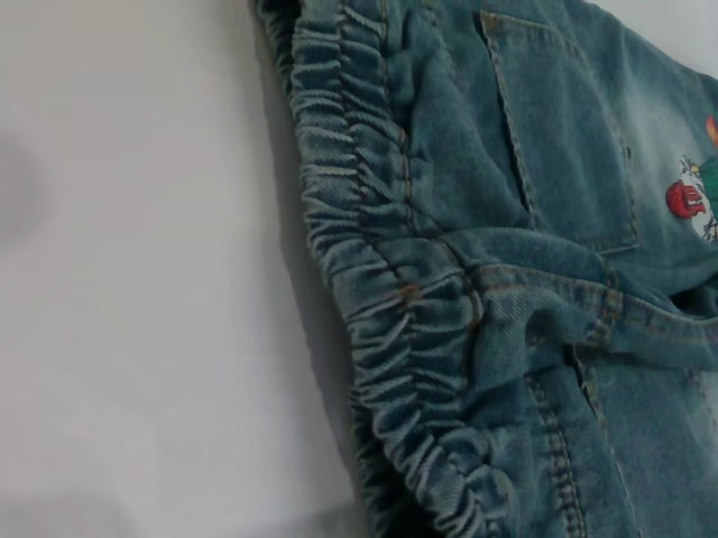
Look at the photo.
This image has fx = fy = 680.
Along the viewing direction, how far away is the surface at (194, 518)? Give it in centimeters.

The depth is 19.6 cm.

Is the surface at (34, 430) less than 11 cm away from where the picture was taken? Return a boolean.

false

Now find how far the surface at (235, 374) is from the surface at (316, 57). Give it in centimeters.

About 11.9 cm apart.

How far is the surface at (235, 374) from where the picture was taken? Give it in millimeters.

Approximately 216 mm.

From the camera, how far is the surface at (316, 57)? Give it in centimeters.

Somewhere near 25.2 cm.

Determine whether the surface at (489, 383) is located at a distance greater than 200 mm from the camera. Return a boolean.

true

